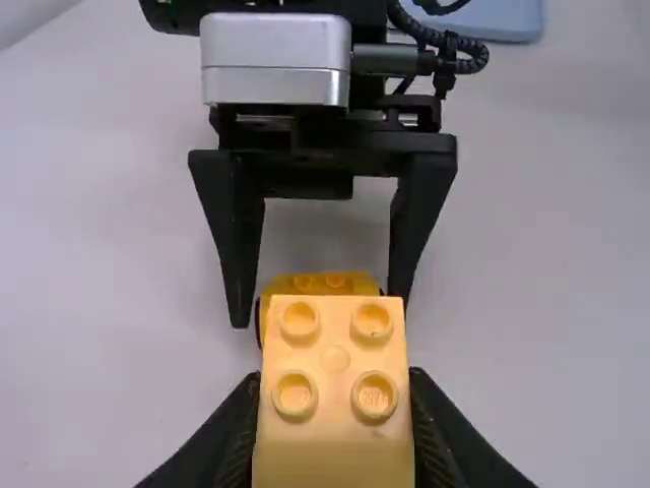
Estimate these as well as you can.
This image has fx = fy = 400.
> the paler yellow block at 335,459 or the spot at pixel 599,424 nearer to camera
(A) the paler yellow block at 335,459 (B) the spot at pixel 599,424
A
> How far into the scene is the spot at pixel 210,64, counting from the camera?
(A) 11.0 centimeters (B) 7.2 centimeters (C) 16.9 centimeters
A
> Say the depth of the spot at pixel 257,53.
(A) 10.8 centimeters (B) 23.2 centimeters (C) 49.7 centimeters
A
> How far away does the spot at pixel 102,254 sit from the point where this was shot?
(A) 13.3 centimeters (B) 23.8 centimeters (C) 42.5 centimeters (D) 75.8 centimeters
B
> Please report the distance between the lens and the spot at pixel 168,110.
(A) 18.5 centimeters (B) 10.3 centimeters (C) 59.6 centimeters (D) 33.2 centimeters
D
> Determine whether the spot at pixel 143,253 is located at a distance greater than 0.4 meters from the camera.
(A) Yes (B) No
B
